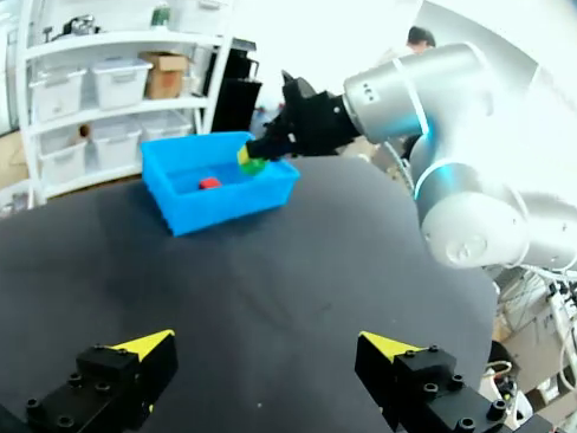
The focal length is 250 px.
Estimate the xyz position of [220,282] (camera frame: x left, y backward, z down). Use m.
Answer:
(0.084, -0.294, 0.081)

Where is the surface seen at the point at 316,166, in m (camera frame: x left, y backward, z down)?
(-0.077, -0.673, -0.138)

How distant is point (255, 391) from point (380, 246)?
373 millimetres

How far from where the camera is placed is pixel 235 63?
1540 millimetres

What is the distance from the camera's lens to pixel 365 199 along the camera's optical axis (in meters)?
0.63

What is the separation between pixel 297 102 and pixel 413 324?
385mm

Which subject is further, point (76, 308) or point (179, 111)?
point (179, 111)

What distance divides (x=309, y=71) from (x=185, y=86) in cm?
140.6

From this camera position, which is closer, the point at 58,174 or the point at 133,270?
the point at 133,270

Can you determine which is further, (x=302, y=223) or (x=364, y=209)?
(x=364, y=209)

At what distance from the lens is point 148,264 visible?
0.27m

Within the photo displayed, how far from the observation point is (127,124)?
124.6 centimetres

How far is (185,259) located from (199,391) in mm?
168

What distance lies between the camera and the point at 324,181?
61.5 centimetres

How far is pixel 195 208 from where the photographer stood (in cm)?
31.6

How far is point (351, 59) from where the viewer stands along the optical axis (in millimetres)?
2369

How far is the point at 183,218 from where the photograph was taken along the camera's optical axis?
1.027 ft
